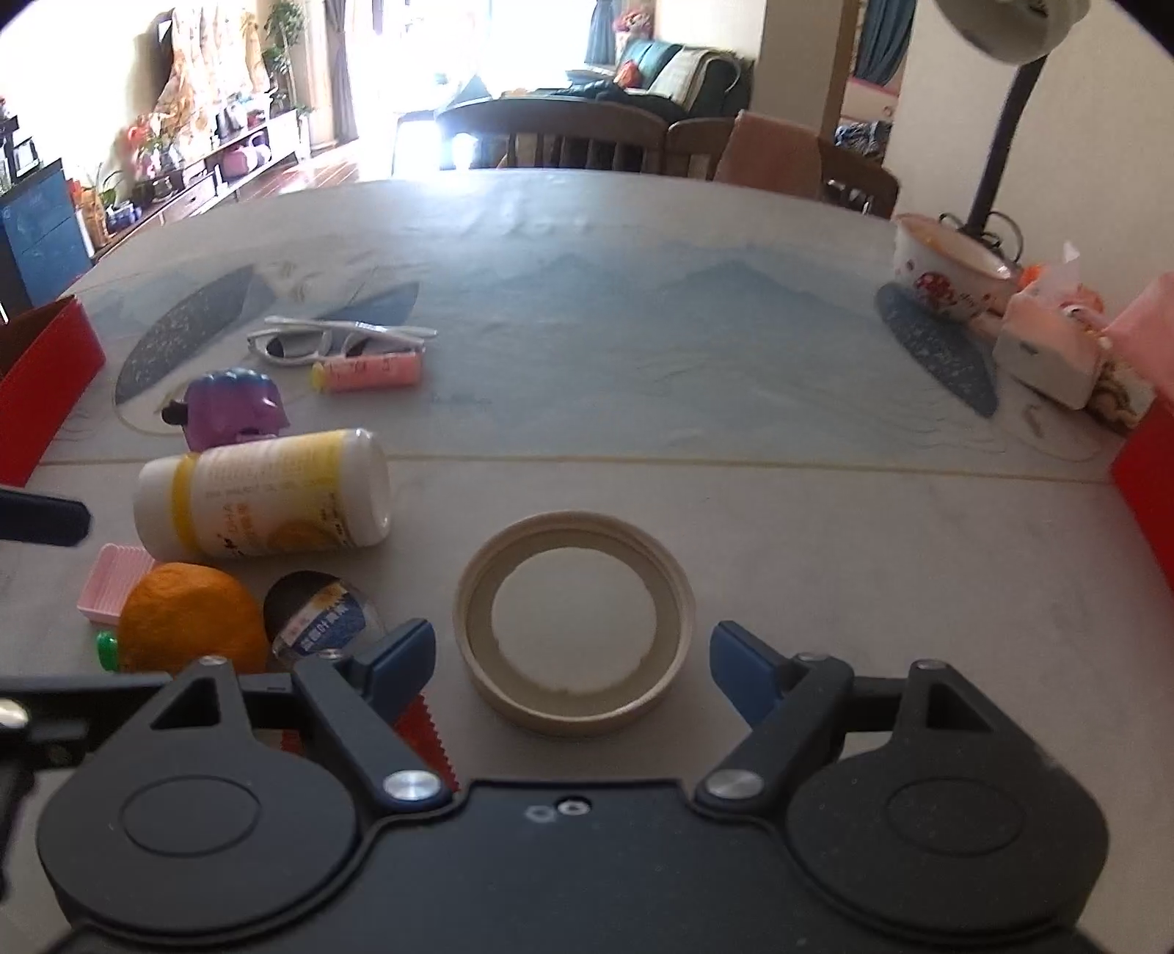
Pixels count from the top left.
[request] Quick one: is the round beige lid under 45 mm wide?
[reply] No.
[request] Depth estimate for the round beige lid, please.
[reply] 165 mm.
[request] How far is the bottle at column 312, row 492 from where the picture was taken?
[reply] 175 mm.
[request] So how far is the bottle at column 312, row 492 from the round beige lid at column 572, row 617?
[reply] 99 mm.
